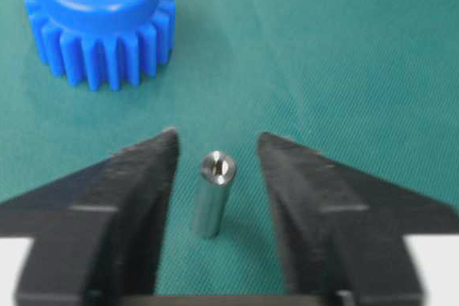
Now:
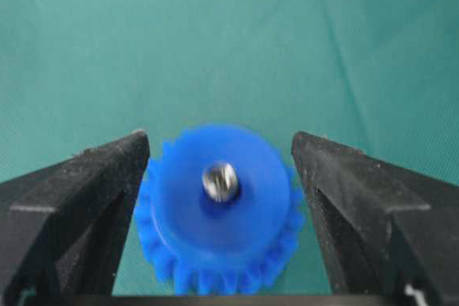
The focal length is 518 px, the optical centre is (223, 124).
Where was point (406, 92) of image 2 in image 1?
out of view
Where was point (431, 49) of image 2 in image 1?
out of view
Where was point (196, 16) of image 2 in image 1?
out of view
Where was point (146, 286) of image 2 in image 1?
[46, 82]
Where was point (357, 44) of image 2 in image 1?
out of view
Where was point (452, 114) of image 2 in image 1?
out of view
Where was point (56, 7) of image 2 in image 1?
out of view
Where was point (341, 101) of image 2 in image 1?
out of view
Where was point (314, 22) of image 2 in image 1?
out of view
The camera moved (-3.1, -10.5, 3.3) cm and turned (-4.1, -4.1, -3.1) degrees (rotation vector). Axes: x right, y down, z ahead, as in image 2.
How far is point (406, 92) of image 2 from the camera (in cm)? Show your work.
In image 1: out of view, so can't triangulate
Estimated depth ≈ 26.0 cm
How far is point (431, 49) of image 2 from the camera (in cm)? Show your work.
In image 1: out of view, so can't triangulate
Estimated depth ≈ 27.3 cm
